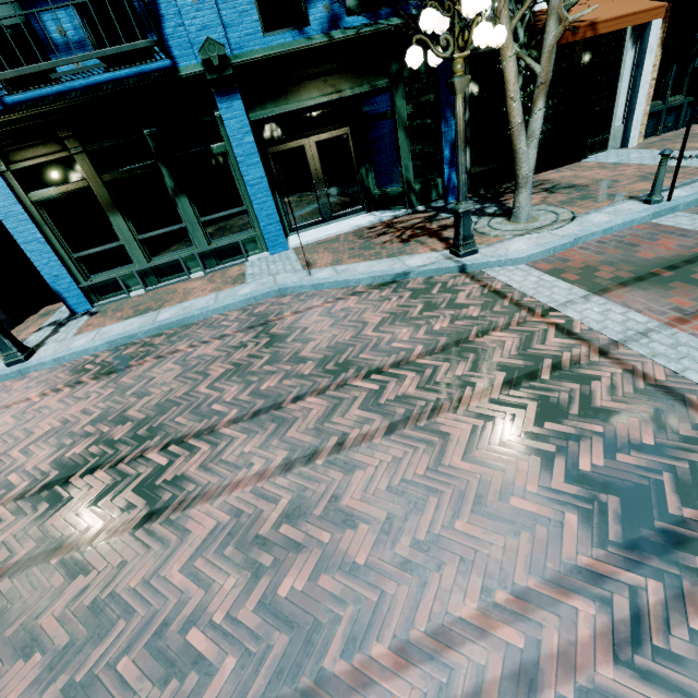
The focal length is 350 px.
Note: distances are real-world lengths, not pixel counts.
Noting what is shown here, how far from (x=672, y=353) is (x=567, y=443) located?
168 cm

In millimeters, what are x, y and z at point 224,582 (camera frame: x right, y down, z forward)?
(-942, 1765, 2633)

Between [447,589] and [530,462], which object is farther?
[530,462]

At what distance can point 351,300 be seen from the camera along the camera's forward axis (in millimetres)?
6141

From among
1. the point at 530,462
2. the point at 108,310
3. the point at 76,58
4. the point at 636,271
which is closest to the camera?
the point at 530,462

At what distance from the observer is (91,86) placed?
6.87 metres

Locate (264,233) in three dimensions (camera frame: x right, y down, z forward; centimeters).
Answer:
(-212, -288, 874)

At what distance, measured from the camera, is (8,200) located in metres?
7.13

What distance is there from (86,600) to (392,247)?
7105 mm

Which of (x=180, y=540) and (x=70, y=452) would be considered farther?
(x=70, y=452)

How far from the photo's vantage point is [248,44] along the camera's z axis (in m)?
7.17

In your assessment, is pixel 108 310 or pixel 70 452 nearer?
pixel 70 452

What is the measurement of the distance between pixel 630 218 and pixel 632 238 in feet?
1.86

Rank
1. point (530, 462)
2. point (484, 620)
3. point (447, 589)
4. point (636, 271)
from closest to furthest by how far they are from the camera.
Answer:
point (484, 620) < point (447, 589) < point (530, 462) < point (636, 271)

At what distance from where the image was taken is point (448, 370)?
4066mm

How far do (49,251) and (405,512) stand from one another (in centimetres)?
933

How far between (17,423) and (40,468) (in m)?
1.57

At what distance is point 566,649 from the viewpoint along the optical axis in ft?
6.35

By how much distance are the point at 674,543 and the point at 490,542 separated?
1113 mm

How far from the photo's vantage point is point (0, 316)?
27.8 feet

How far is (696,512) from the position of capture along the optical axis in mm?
2342

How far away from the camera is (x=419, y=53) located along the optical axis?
4.65 metres

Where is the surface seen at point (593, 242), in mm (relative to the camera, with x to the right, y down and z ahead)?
(4163, -1808, 5934)
